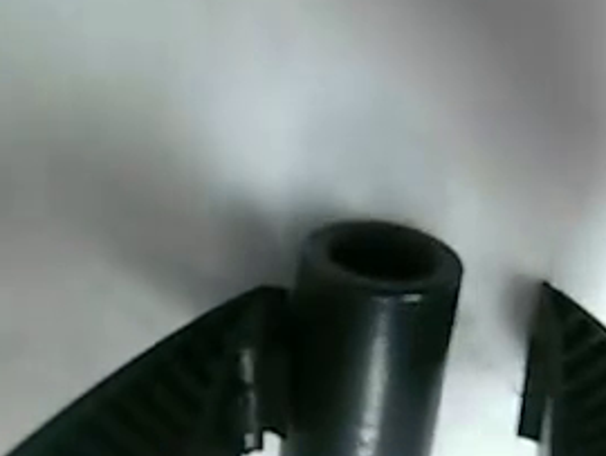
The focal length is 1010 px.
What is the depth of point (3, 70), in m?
0.119
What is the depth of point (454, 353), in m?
0.136
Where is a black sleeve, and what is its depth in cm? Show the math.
Pixel: (369, 418)
Edge pixels: (289, 373), (439, 400)
Size in pixels = sqrt((439 - 289)^2 + (400 - 373)^2) = 152 px
Physical size: about 1.9 cm
Depth = focal length * physical size / size in pixels = 1010 * 1.9 / 152 = 12.6 cm
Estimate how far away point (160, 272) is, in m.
0.131
